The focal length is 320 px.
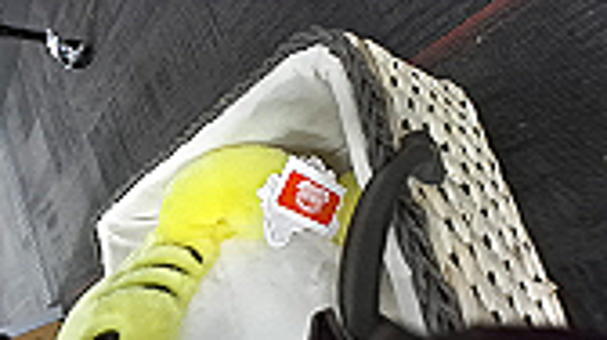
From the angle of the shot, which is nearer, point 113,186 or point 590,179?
point 590,179

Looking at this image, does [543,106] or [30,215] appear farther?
[30,215]

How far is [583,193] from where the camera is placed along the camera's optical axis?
0.280 meters

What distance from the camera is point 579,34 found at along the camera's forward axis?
26.8 centimetres

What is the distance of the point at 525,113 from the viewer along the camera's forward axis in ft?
0.983

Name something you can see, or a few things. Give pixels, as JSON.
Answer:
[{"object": "woven wall", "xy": [460, 200]}]

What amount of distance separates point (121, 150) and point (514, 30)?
835mm

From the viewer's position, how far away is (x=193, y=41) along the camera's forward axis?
577 mm

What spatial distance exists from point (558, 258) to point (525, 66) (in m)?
0.184

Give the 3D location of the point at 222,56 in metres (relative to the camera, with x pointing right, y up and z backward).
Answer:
(-0.123, 0.199, -0.537)

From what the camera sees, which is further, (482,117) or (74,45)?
(74,45)

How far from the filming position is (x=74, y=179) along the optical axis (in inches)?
42.06

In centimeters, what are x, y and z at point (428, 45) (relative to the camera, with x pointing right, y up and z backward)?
(14.6, 14.0, -34.5)

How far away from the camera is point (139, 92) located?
0.717m

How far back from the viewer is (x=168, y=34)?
24.45 inches

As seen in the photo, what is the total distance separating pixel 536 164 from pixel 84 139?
1093mm

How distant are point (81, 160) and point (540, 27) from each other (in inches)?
45.66

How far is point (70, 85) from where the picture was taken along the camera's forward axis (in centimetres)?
95.9
